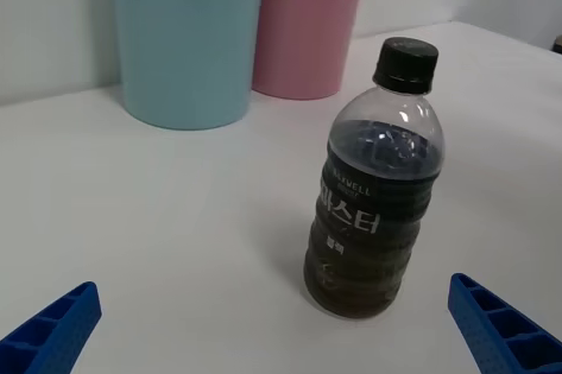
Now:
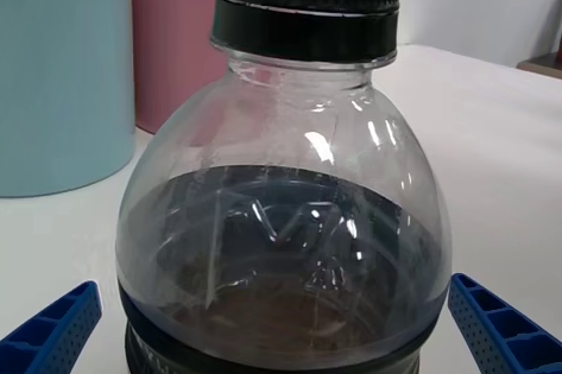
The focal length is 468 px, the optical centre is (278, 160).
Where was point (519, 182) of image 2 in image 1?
[517, 142]
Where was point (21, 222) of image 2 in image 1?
[192, 146]
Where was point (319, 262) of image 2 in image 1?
[402, 150]
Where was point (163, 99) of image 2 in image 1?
[267, 69]
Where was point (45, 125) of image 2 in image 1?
[207, 86]
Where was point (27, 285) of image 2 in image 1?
[210, 181]
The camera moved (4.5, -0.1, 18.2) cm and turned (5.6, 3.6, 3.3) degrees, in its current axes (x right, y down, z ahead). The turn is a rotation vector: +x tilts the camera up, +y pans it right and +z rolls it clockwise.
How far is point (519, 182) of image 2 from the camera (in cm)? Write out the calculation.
Match in image 1: (517, 142)
Lens distortion: small
With the camera's turn undone = (517, 142) rotated by (-5.6, -3.6, -3.3) degrees = (481, 175)
Shift in x = 481 - 519 = -38 px
Pixels from centre = 481 - 278 = 203 px
Depth = (focal length * move right - pixels from centre * move ahead) / shift = (468 * 4.5 - 203 * 18.2) / (-38) = (2106 - 3694.6) / (-38) = -1588.6 / (-38) = 41.8 cm
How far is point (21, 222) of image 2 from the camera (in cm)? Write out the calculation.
Match in image 1: (192, 146)
Lens distortion: small
With the camera's turn undone = (192, 146) rotated by (-5.6, -3.6, -3.3) degrees = (162, 198)
Shift in x = 162 - 21 = 141 px
Pixels from centre = 162 - 278 = -116 px
Depth = (focal length * move right - pixels from centre * move ahead) / shift = (468 * 4.5 - (-116) * 18.2) / 141 = (2106 - (-2111.2)) / 141 = 4217.2 / 141 = 29.9 cm
